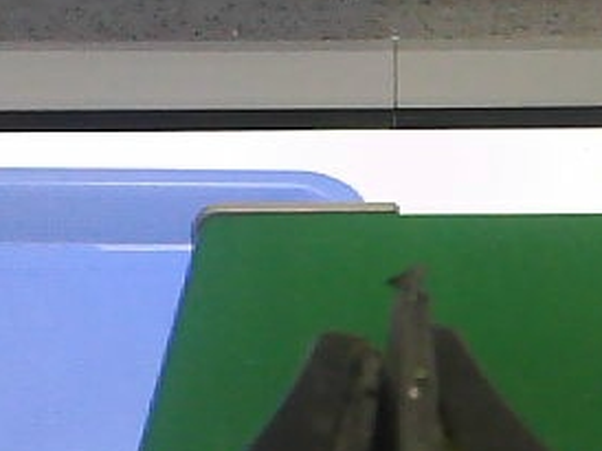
What's the spatial distance between the point at <306, 122> and the point at <418, 311> (cm)? Don't use digits. forty-nine centimetres
Tell me the distance between the camera and the point at <598, 366>. [cm] Don't use digits. thirty-four centimetres
Distance of the point at <93, 31> from the lens (cm)? Don't use digits. fifty-seven centimetres
Guess how far the point at <306, 122> is from the lens. [cm] Don't use digits. sixty centimetres
Which object, the point at <418, 311> or the point at <297, 357>, has more distance to the camera? the point at <297, 357>
